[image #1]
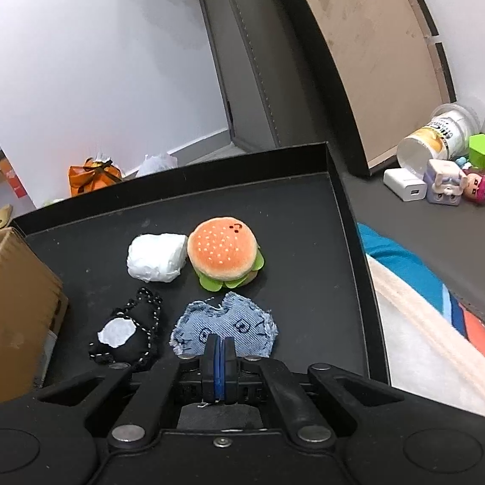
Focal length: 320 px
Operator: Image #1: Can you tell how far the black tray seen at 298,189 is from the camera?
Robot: The z-distance from the camera to the black tray seen at 298,189 is 0.280 m.
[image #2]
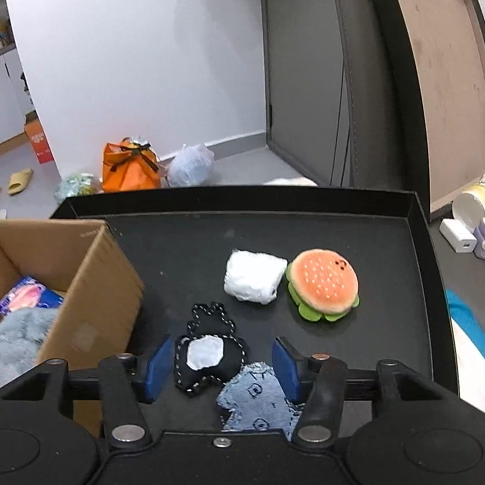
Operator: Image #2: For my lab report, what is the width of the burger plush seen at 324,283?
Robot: Edge to edge, the burger plush seen at 324,283 spans 0.052 m.
